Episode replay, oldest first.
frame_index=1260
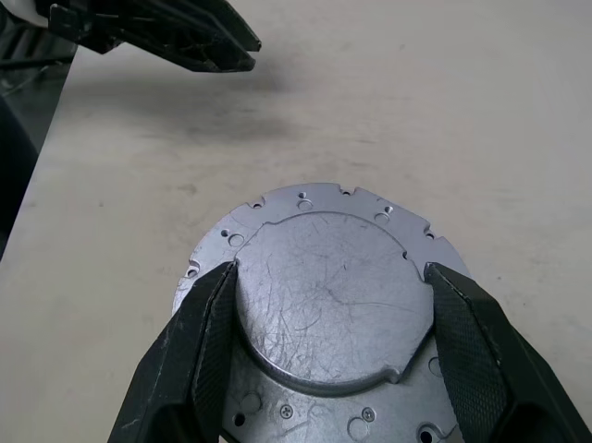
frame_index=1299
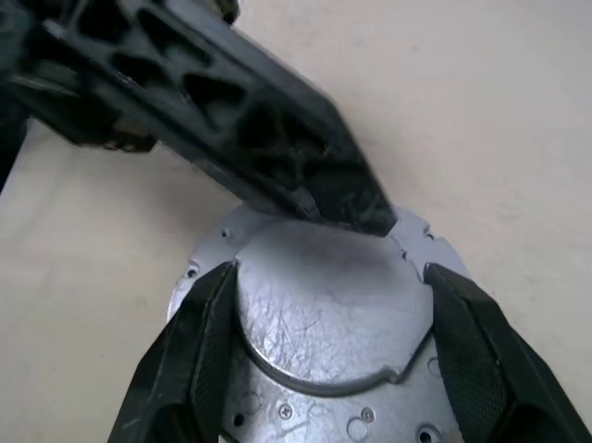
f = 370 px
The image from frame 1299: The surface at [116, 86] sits 3 in from the camera.
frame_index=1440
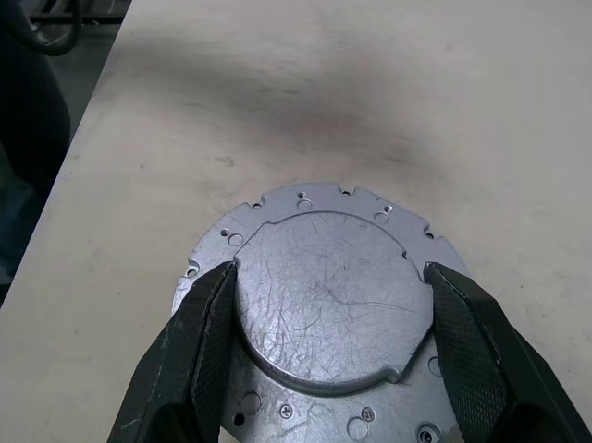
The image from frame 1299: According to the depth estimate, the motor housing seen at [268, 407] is 3 in from the camera.
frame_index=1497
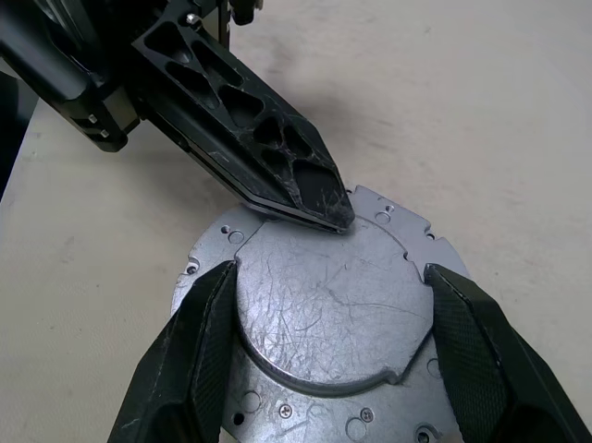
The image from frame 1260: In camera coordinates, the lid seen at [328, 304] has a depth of 4 in.
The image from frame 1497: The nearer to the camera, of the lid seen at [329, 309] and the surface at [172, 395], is the surface at [172, 395].
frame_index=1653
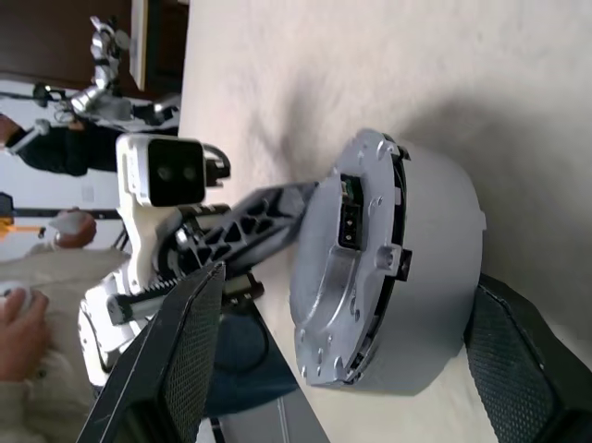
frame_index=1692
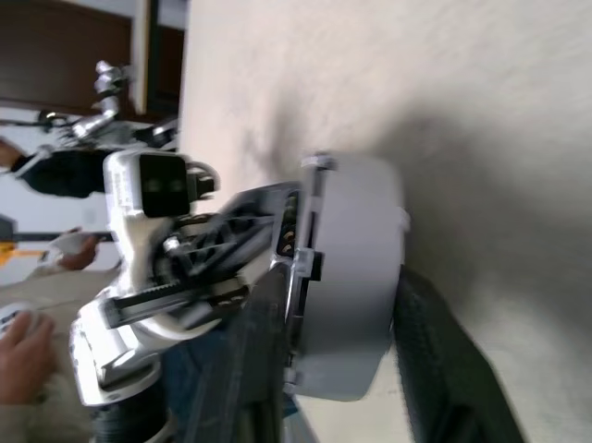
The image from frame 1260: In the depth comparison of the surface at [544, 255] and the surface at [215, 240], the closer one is the surface at [215, 240].
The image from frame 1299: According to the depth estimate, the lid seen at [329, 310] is 4 in from the camera.
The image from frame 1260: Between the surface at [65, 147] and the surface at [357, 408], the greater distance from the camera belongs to the surface at [65, 147].
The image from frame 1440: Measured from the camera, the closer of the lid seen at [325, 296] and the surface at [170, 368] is the surface at [170, 368].
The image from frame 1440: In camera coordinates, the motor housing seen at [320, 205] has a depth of 5 in.
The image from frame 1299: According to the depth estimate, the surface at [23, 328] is 5 in from the camera.
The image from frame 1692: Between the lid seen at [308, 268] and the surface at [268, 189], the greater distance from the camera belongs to the surface at [268, 189].
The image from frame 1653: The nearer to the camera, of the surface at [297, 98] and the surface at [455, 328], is the surface at [455, 328].
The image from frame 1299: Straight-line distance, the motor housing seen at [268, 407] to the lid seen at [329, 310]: 1 in.
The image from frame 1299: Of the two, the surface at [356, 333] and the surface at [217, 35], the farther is the surface at [356, 333].
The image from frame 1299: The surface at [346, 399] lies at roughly 3 in from the camera.
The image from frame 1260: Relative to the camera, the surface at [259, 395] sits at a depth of 3 in.
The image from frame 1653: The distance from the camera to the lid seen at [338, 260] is 4 in.
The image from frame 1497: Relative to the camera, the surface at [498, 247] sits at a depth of 6 in.
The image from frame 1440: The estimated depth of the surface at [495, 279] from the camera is 5 in.
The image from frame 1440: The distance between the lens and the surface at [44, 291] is 5 in.
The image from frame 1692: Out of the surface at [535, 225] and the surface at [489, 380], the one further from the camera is the surface at [535, 225].
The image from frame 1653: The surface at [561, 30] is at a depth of 4 in.
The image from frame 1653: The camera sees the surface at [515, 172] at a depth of 4 in.
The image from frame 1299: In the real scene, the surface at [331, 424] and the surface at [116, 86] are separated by 3 in, point to point.
